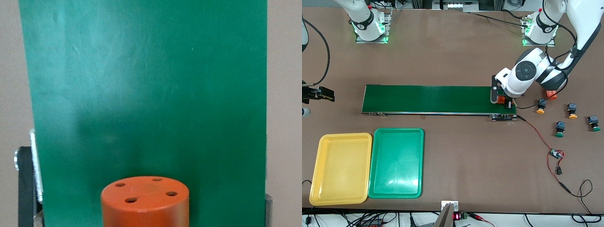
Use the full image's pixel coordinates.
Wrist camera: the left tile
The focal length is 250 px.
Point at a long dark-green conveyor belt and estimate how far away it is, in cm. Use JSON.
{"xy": [144, 90], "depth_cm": 15.4}
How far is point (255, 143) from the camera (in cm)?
16.2
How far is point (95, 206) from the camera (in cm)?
16.3
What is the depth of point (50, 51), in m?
0.15
